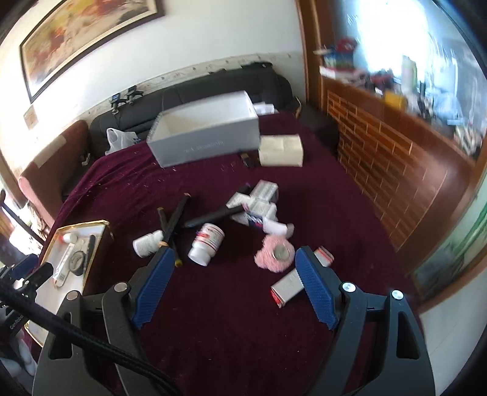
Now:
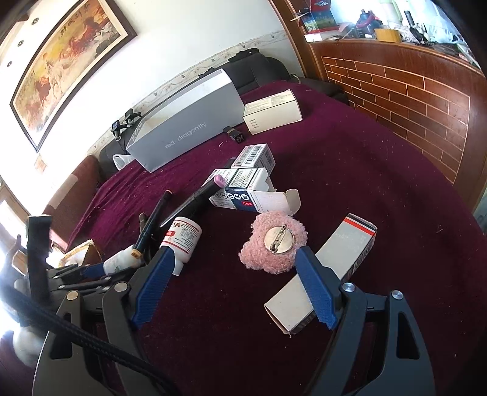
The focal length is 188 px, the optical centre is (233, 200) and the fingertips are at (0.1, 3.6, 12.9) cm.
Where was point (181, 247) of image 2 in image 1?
[212, 246]
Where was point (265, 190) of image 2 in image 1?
[274, 220]
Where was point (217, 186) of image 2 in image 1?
[243, 209]
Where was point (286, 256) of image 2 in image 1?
[283, 263]
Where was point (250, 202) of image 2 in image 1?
[261, 224]
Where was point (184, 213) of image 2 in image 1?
[214, 222]
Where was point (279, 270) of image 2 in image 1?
[278, 270]
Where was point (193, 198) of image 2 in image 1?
[224, 213]
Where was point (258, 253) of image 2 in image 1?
[268, 259]
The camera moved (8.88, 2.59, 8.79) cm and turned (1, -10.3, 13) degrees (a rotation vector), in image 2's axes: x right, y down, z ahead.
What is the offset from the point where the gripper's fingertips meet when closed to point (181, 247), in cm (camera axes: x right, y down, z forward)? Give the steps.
Same point in image 1: (212, 246)
Lens distortion: small
Without the rotation = (212, 246) rotated by (-1, 10.3, -13) degrees = (257, 249)
Parallax in x = 257 - 181 = 76 px
Pixels from centre = 257 - 233 = 24 px
Depth = (focal length · move right - pixels from centre · move ahead) / parallax = (188 · 8.88 - 24 · 8.79) / 76 = (1669.44 - 210.96) / 76 = 1458.48 / 76 = 19.2 cm
Right of the camera ≈ -5.6 cm
Down from the camera ≈ 5.1 cm
From the fingertips = (right, down, depth) - fingertips = (-5.6, 5.1, 19.2) - (0.1, 3.6, 12.9) = (-5.7, 1.5, 6.3) cm
Would the fingertips close on that exact spot? no
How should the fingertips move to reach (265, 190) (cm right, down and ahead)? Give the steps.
Same point in image 1: (274, 220)
Lens distortion: small
Without the rotation = (274, 220) rotated by (-1, 10.3, -13) degrees = (315, 210)
Parallax in x = 315 - 265 = 50 px
Pixels from centre = 315 - 233 = 82 px
Depth = (focal length · move right - pixels from centre · move ahead) / parallax = (188 · 8.88 - 82 · 8.79) / 50 = (1669.44 - 720.78) / 50 = 948.66 / 50 = 19.0 cm
Right of the camera = (x - centre x) · depth / focal length = (265 - 233) · 19.0 / 188 = 3.2 cm
Down from the camera = (y - centre y) · depth / focal length = (190 - 200) · 19.0 / 188 = -1.0 cm
From the fingertips = (right, down, depth) - fingertips = (3.2, -1.0, 19.0) - (0.1, 3.6, 12.9) = (3.1, -4.6, 6.1) cm
Would the fingertips close on that exact spot? no
